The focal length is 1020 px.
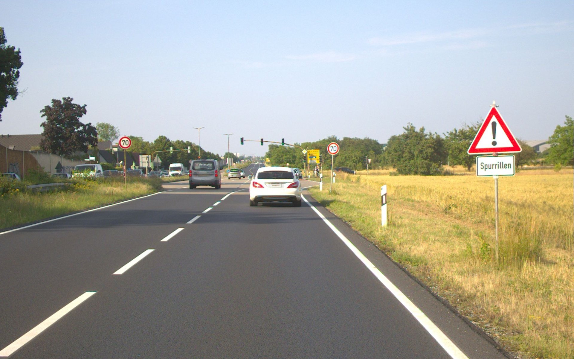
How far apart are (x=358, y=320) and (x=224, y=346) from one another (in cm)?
189

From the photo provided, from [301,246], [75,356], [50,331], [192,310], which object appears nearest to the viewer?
[75,356]

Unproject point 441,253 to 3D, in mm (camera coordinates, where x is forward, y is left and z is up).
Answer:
(18067, -2757, -1361)

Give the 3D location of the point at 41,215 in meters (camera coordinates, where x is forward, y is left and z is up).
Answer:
(27.82, 6.62, -1.08)

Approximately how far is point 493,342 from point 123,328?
3.37 meters

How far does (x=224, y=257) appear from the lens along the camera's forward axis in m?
16.3

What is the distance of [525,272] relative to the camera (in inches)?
594

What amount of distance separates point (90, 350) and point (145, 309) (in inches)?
93.4

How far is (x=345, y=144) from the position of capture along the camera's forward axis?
49715mm

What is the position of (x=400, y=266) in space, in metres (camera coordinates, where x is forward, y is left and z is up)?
(15.34, -1.73, -1.35)

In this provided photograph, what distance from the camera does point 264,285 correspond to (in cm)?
1294

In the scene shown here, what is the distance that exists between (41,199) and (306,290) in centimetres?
2255

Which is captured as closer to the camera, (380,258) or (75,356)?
(75,356)

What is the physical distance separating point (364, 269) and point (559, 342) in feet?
19.2

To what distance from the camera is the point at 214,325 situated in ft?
31.7

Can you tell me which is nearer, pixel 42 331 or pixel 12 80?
pixel 42 331

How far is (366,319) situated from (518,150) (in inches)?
260

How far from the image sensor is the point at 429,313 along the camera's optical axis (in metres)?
10.4

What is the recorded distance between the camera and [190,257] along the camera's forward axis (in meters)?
17.0

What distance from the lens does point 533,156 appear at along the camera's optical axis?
1568cm

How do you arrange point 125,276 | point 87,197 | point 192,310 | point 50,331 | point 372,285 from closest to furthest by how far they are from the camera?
point 50,331 → point 192,310 → point 372,285 → point 125,276 → point 87,197

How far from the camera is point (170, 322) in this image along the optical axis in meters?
9.86
